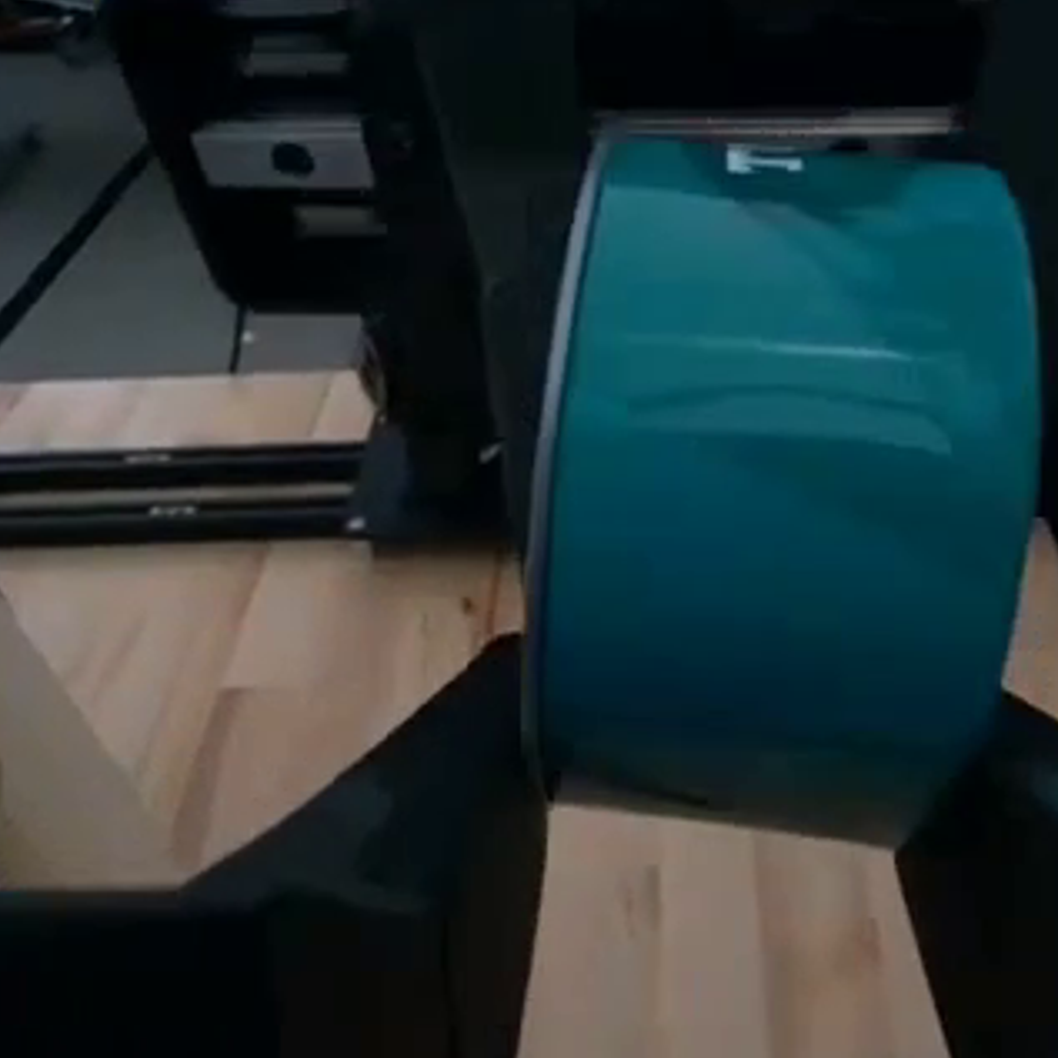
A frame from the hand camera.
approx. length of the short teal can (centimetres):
5.6
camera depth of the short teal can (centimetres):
7.8
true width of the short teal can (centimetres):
3.6
